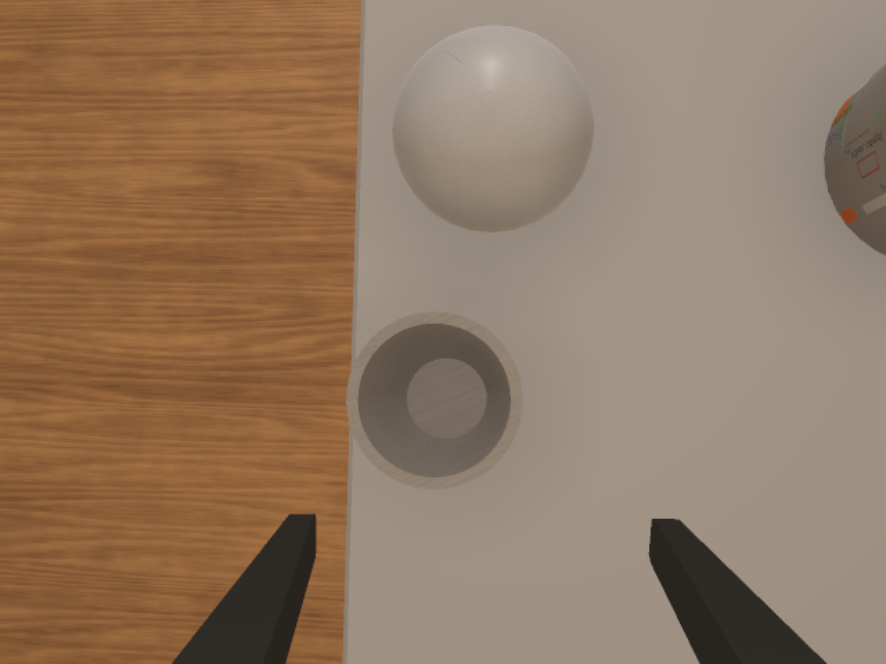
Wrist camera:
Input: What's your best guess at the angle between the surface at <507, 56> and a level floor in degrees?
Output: 25
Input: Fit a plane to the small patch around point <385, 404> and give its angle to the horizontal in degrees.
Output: 75
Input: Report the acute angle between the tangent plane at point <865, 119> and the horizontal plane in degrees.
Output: 90
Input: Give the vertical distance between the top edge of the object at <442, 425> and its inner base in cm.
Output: 4.6
